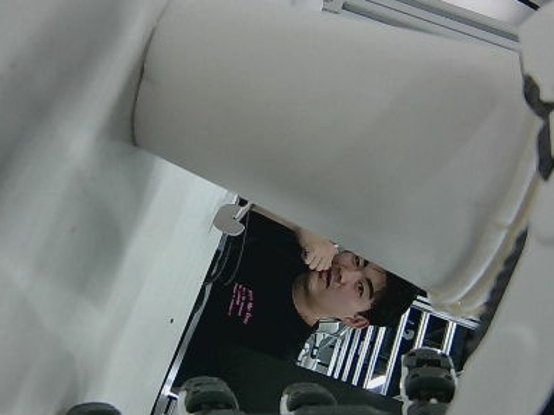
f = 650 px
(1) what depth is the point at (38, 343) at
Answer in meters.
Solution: It's about 0.17m away.
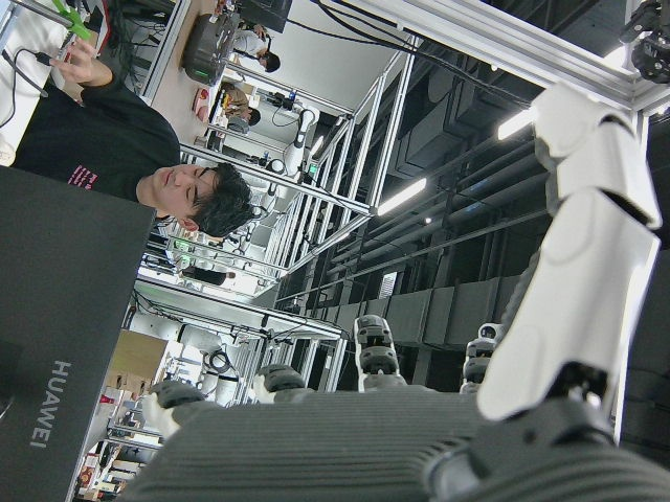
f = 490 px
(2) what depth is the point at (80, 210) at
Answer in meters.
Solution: It's about 0.61m away.
